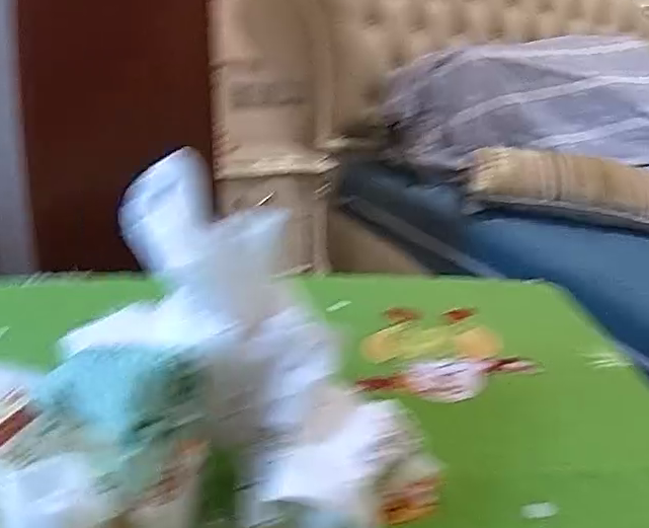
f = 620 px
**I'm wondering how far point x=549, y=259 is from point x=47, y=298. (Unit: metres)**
Roughly 0.918 metres.

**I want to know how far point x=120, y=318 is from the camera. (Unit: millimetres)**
Roughly 307 millimetres.

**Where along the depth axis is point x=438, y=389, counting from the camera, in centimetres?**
Roughly 38.1 centimetres.

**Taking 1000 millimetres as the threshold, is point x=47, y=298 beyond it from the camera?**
No.

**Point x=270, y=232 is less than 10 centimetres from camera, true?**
No.

